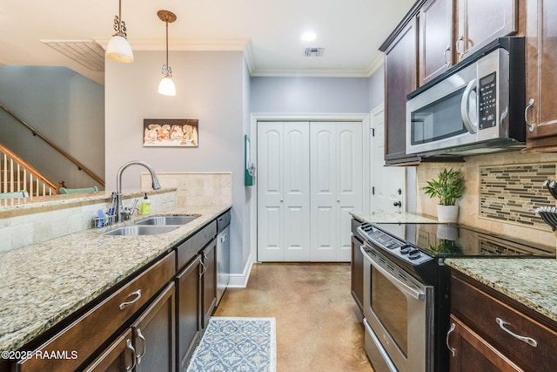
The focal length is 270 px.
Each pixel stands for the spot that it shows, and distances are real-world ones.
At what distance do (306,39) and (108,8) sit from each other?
1.82 meters

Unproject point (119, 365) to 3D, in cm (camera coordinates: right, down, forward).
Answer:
(-53, 59, 90)

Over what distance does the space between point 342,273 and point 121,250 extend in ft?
9.14

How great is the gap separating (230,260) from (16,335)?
2525 mm

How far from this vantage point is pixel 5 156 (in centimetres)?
346

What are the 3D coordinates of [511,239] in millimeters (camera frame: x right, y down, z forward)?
(1230, 281, 1432)

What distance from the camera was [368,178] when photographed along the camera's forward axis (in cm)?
368

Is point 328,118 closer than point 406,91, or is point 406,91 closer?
point 406,91

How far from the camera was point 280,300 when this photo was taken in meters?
2.65

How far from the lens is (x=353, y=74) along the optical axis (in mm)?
3611

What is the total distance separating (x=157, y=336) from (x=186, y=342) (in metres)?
0.45

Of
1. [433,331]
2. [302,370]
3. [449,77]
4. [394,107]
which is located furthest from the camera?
[394,107]

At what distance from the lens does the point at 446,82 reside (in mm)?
1422

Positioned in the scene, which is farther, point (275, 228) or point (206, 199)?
point (275, 228)

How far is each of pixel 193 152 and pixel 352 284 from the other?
2.09 metres

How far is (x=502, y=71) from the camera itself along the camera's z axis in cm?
109

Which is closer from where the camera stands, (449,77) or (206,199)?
(449,77)

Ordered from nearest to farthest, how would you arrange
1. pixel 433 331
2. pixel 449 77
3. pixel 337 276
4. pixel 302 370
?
pixel 433 331 → pixel 449 77 → pixel 302 370 → pixel 337 276

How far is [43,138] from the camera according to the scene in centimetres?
436

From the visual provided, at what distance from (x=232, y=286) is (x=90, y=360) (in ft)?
7.51

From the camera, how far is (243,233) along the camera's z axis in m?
3.04

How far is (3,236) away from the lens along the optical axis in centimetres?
113

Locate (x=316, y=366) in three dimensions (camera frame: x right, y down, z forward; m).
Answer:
(0.25, 1.17, 1.76)
